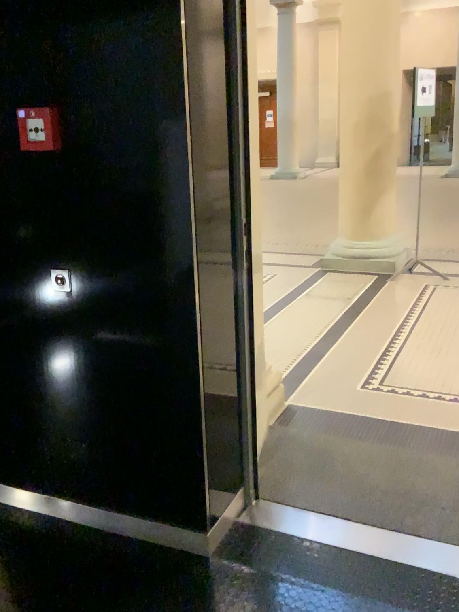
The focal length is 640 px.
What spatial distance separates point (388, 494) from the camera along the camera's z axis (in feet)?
8.49

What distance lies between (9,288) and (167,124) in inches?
35.1

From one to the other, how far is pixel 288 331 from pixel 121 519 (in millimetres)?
2425

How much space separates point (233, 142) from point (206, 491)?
1238mm

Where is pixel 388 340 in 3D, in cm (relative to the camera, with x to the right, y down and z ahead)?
(106, 23, 433)

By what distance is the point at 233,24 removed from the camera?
6.76ft

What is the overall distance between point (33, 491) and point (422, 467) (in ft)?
5.29

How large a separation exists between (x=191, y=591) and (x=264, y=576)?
243 mm

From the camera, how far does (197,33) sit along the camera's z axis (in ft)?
6.15

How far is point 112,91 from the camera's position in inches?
76.1

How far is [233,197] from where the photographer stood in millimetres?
2222

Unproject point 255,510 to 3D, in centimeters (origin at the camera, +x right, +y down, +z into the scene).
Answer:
(10, 78, 250)

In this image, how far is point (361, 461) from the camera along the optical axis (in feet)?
9.33

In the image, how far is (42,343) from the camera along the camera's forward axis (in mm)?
2324

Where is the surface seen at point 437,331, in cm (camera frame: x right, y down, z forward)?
(142, 17, 443)

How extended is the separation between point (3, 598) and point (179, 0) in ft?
6.38

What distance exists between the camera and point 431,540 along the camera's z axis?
231cm

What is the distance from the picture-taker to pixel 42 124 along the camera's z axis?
2030 mm
